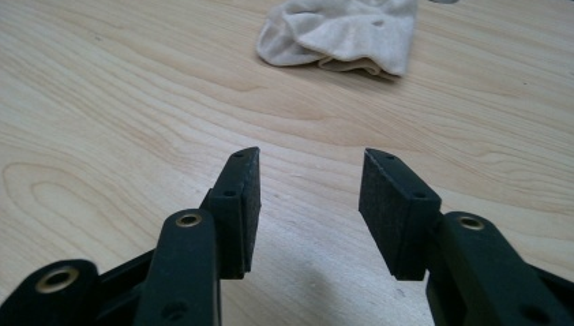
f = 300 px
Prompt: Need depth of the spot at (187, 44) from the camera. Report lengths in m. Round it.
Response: About 0.23 meters from the camera.

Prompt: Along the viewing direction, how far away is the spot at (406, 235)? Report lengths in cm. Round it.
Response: I'd say 7 centimeters.

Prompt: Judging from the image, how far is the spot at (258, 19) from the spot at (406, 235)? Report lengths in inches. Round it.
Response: Close to 10 inches.

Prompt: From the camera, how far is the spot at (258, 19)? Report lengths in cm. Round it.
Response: 26 centimeters, roughly.

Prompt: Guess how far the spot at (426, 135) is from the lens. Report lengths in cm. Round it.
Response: 19 centimeters from the camera.

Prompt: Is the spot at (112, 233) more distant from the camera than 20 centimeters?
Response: No

